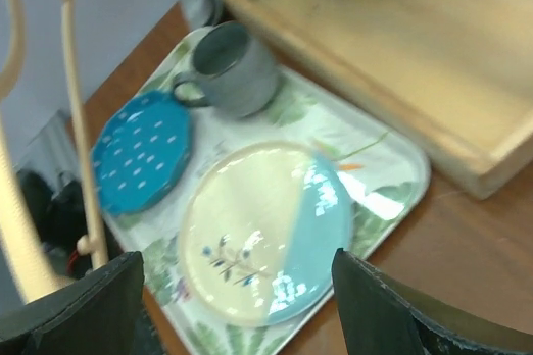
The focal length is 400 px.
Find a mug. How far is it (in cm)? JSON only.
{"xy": [236, 72], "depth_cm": 43.7}
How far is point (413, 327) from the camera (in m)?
0.080
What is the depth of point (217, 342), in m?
0.429
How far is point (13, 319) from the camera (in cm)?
8.3
